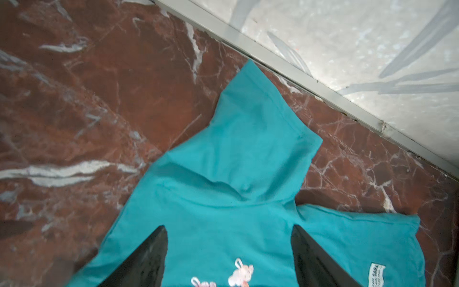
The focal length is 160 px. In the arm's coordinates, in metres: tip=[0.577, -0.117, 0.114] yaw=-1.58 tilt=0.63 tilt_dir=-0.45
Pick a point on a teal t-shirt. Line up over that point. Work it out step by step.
Teal t-shirt: pixel (219, 189)
Where the gripper would land: (202, 199)
Gap right in the picture ≈ 0.019 m
Gap up in the picture ≈ 0.009 m
Picture right, in the arm's axes = (cos(yaw), sin(yaw)) = (cos(-1.58), sin(-1.58)) = (-0.009, -1.000)
Picture up, in the arm's axes = (-sin(yaw), cos(yaw)) = (1.000, -0.009)
Move = gap right · picture right + gap up · picture up = 0.019 · (-0.009, -1.000) + 0.009 · (1.000, -0.009) = (0.009, -0.019) m
Goal = tip + move = (0.577, -0.117) + (0.009, -0.019) = (0.586, -0.136) m
Distance to move = √(0.009² + (-0.019)²) = 0.021 m
Lined up before moving (within 0.02 m)? 0.021 ≥ 0.02, so no
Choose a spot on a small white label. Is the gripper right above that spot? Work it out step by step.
Small white label: pixel (376, 268)
Where the gripper would land: (202, 199)
Gap right in the picture ≈ 0.288 m
Gap up in the picture ≈ -0.124 m
Picture right, in the arm's axes = (cos(yaw), sin(yaw)) = (cos(-1.58), sin(-1.58)) = (-0.009, -1.000)
Picture up, in the arm's axes = (-sin(yaw), cos(yaw)) = (1.000, -0.009)
Move = gap right · picture right + gap up · picture up = 0.288 · (-0.009, -1.000) + (-0.124) · (1.000, -0.009) = (-0.127, -0.287) m
Goal = tip + move = (0.577, -0.117) + (-0.127, -0.287) = (0.450, -0.404) m
Distance to move = √((-0.127)² + (-0.287)²) = 0.314 m
Lined up (within 0.02 m)? 0.314 ≥ 0.02, so no
